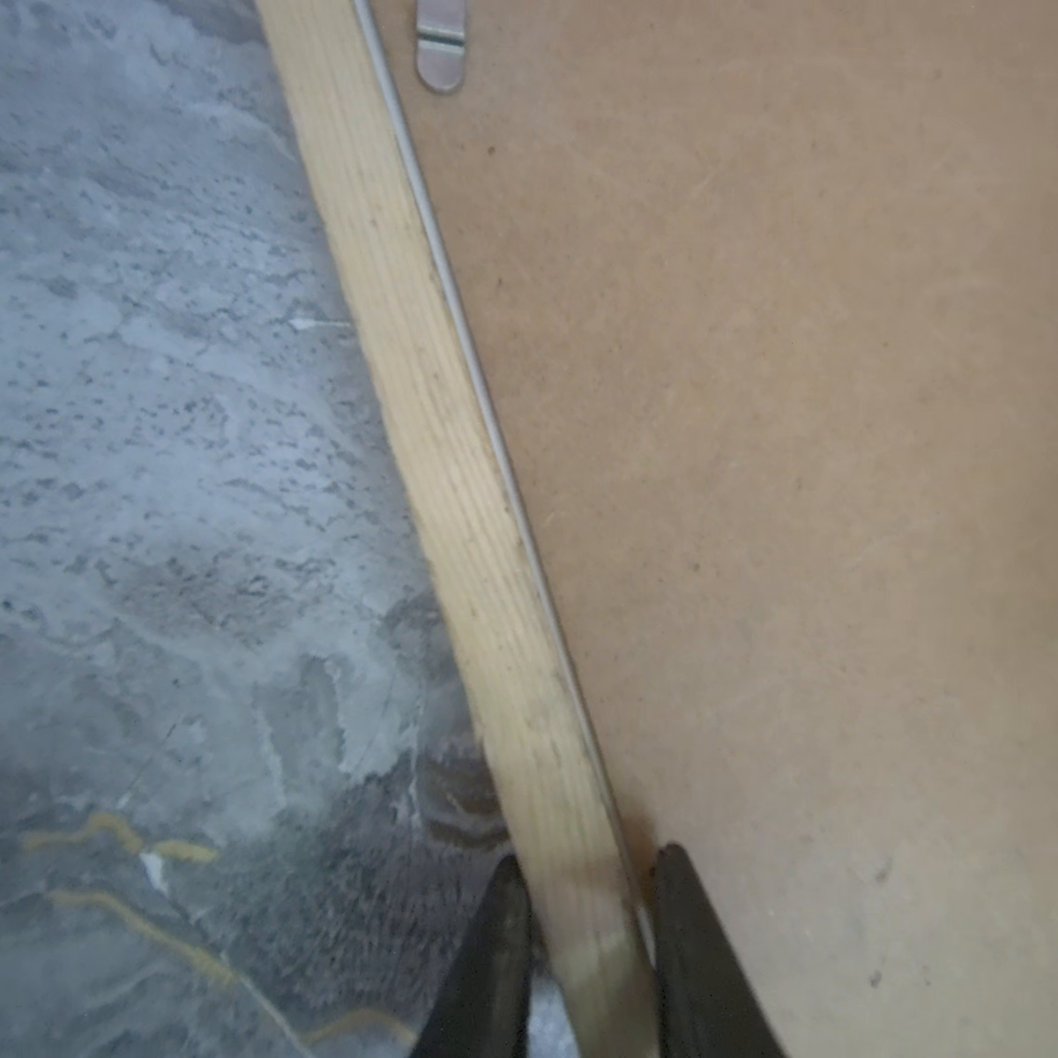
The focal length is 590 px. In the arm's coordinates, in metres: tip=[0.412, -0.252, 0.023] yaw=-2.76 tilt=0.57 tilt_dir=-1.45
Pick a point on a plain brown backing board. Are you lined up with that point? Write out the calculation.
Plain brown backing board: at (964, 310)
Going straight down, the gripper lands at: (585, 889)
Error right in the image ~ 0.073 m
Error up in the image ~ 0.094 m
Image right, in the arm's axes = (cos(yaw), sin(yaw)) = (cos(-2.76), sin(-2.76)) = (-0.928, -0.372)
Image up, in the arm's axes = (-sin(yaw), cos(yaw)) = (0.372, -0.928)
Move = error right * image right + error up * image up = 0.073 * (-0.928, -0.372) + 0.094 * (0.372, -0.928) = (-0.033, -0.114) m
Goal = tip + move = (0.412, -0.252) + (-0.033, -0.114) = (0.379, -0.366) m
Length of the move = sqrt((-0.033)**2 + (-0.114)**2) = 0.119 m
Lined up (within 0.02 m)? 0.119 >= 0.02, so no
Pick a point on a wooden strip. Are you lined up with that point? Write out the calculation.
Wooden strip: at (529, 718)
Going straight down, the gripper lands at: (585, 889)
Error right in the image ~ -0.010 m
Error up in the image ~ 0.026 m
Image right, in the arm's axes = (cos(yaw), sin(yaw)) = (cos(-2.76), sin(-2.76)) = (-0.928, -0.372)
Image up, in the arm's axes = (-sin(yaw), cos(yaw)) = (0.372, -0.928)
Move = error right * image right + error up * image up = -0.010 * (-0.928, -0.372) + 0.026 * (0.372, -0.928) = (0.019, -0.020) m
Goal = tip + move = (0.412, -0.252) + (0.019, -0.020) = (0.431, -0.272) m
Length of the move = sqrt(0.019**2 + (-0.020)**2) = 0.028 m
Lined up (within 0.02 m)? 0.028 >= 0.02, so no
